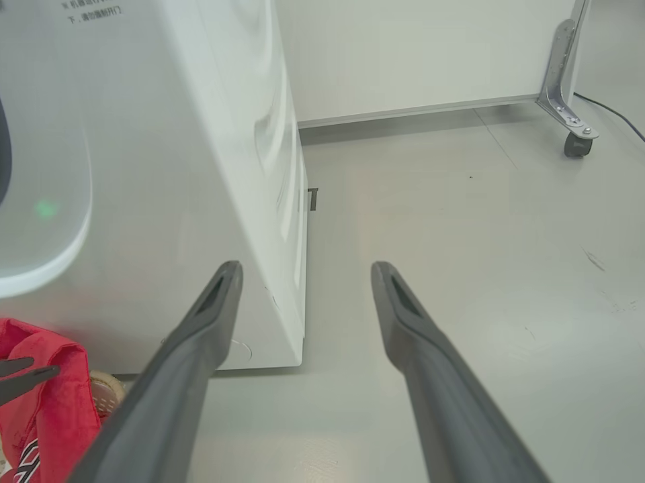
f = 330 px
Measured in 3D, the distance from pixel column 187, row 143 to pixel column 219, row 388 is 0.373 m.
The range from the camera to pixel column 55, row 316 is 0.335 m.
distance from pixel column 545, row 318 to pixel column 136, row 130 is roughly 0.548 m
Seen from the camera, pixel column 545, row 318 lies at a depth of 0.485 m.
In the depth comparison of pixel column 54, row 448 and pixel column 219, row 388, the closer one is pixel column 54, row 448.
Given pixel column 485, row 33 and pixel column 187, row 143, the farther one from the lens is pixel column 485, row 33.
